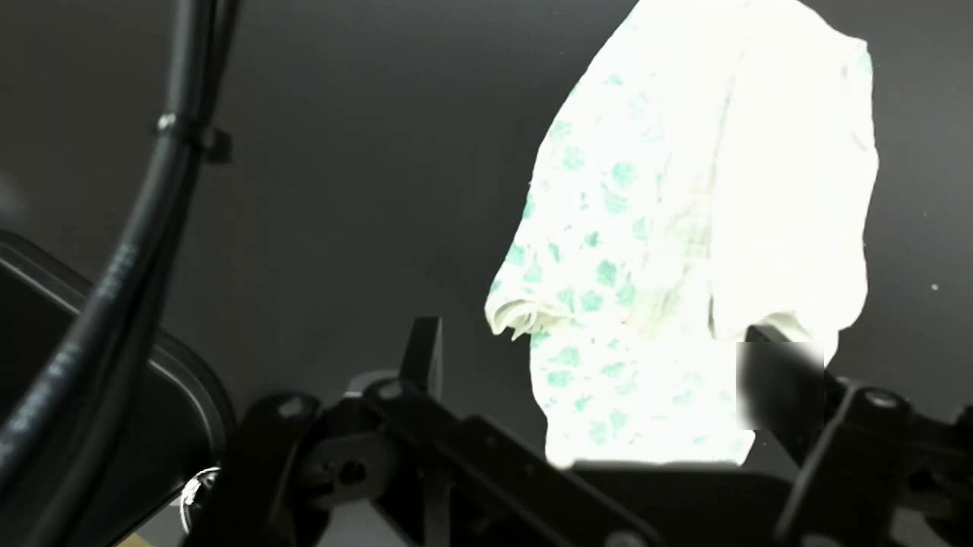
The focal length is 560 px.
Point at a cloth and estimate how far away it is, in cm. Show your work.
Pixel: (687, 238)
Edges: (516, 233), (862, 233)
Size in the image = 862 − 516 = 346 px
True size ≈ 16.7 cm
Distance from the camera = focal length × true size / size in the image = 560 × 16.7 / 346 = 27.0 cm
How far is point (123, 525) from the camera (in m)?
0.339
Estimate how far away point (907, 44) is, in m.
0.251
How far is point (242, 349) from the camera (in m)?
0.387
